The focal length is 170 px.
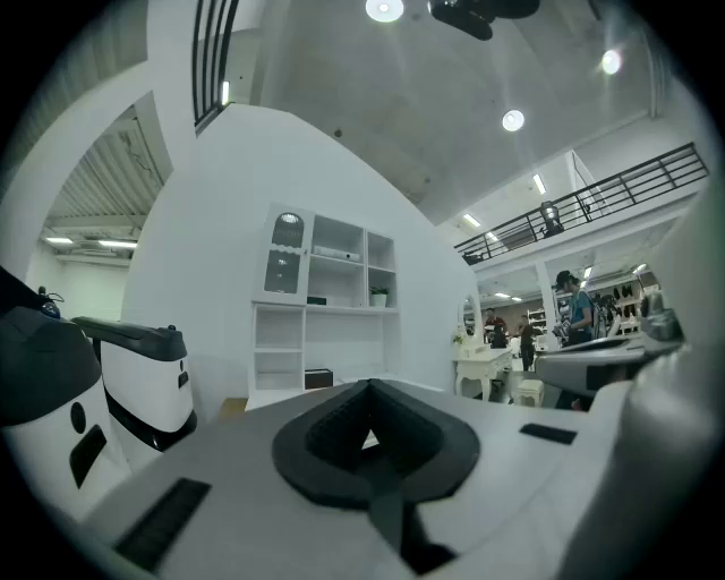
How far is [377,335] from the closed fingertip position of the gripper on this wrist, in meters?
1.336

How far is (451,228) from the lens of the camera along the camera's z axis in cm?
440.0

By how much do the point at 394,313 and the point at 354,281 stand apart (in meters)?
0.396

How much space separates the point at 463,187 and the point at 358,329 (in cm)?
457.1

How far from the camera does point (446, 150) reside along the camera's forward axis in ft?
9.475

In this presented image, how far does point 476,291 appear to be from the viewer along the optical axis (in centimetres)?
255.5

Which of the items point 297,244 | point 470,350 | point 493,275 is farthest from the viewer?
point 493,275

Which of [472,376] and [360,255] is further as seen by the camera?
[472,376]

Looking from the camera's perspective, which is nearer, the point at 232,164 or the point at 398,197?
the point at 232,164

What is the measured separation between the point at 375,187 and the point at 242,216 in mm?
1474

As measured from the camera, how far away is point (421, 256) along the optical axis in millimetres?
1948

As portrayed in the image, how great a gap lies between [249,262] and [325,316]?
2.153ft

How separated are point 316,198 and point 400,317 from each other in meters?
1.256

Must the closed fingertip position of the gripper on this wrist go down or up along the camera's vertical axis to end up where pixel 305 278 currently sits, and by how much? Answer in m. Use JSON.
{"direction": "up", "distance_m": 0.143}

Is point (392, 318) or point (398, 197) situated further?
point (398, 197)

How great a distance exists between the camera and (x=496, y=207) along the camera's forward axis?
359.3cm

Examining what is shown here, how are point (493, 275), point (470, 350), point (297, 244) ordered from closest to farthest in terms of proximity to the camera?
point (297, 244) < point (470, 350) < point (493, 275)

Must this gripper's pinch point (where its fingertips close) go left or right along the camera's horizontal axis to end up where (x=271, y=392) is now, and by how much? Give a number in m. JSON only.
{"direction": "left", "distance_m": 0.527}

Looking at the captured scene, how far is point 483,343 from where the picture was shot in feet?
6.914

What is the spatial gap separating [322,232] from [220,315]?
923 millimetres

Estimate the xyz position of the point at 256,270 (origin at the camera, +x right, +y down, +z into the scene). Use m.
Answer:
(-0.587, -0.127, 0.831)

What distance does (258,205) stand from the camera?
43.93 inches

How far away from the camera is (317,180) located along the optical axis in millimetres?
1439

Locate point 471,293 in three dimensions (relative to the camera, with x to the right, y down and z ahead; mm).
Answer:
(1608, 6, 2342)

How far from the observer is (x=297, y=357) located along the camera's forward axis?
1035mm

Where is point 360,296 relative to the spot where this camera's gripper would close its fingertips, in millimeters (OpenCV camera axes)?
(-39, -34, 1092)

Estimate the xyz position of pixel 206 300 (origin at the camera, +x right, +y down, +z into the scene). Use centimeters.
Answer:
(-99.4, 4.5, 84.7)
